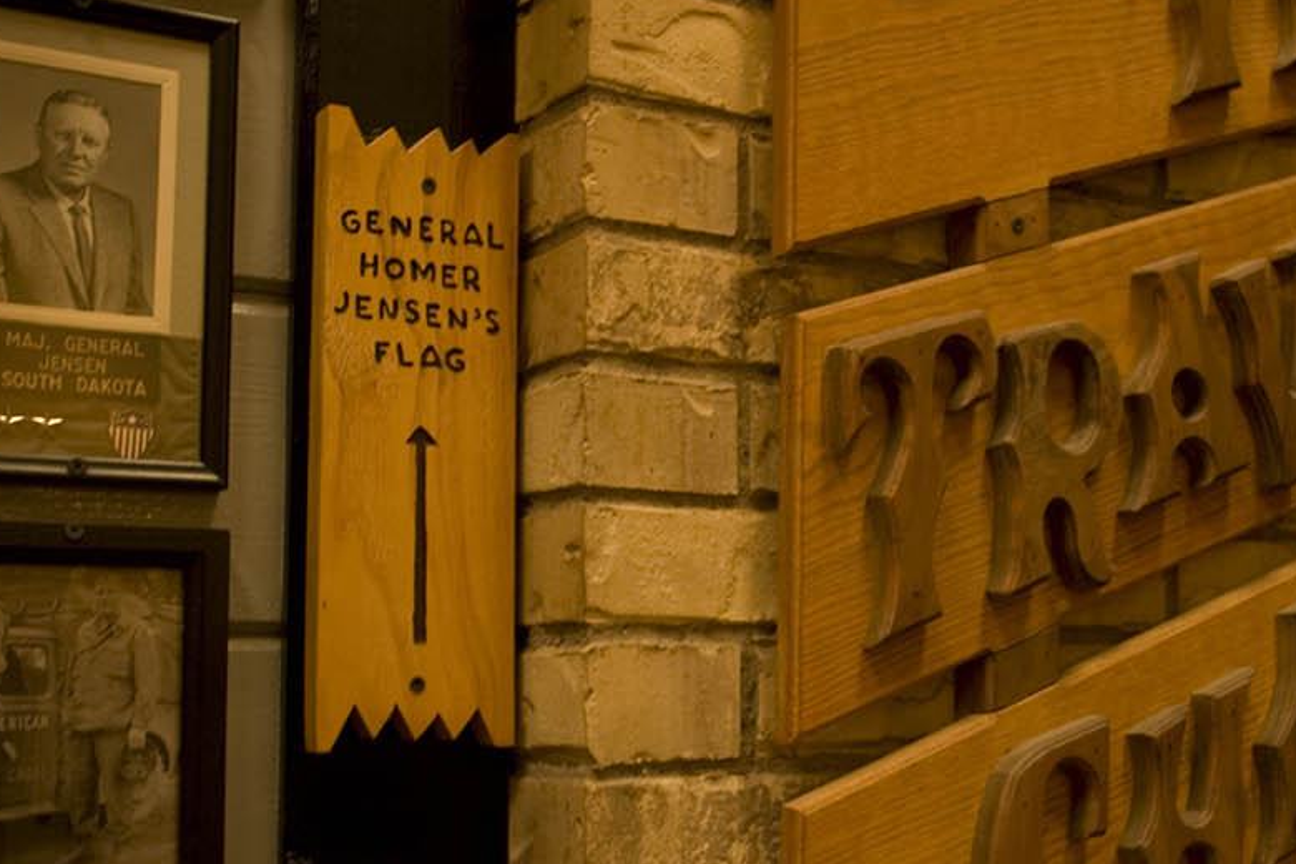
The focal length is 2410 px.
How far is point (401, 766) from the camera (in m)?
1.441
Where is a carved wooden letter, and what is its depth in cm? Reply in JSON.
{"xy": [911, 446], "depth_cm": 145.1}
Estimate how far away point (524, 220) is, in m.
1.491
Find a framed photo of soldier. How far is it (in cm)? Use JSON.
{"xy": [67, 236], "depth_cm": 135.8}
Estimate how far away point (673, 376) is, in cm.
143.1
